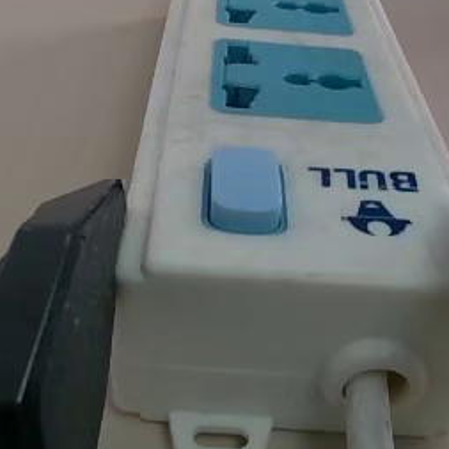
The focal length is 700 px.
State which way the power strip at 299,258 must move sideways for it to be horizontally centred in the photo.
left
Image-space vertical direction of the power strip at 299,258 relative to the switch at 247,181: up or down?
down
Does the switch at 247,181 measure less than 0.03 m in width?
Yes
